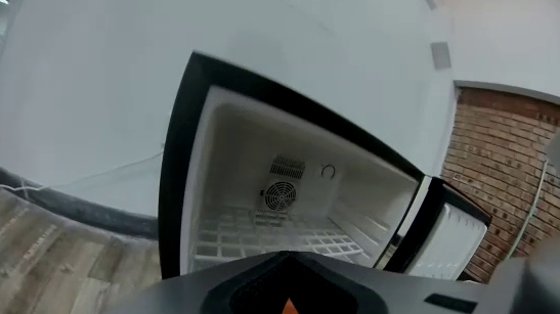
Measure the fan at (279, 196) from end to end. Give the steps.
Actual size ≈ 7.9 cm
Edges: (264, 196), (295, 196)
Size in the image = 295 − 264 = 31 px
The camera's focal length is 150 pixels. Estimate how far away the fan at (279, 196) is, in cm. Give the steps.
Distance = focal length × actual size / size in the image = 150 × 7.9 / 31 = 38.2 cm
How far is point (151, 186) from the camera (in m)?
0.37
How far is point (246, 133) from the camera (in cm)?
30.8
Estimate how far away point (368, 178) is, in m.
0.36
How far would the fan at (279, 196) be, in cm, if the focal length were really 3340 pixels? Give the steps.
Distance = focal length × actual size / size in the image = 3340 × 7.9 / 31 = 851.2 cm
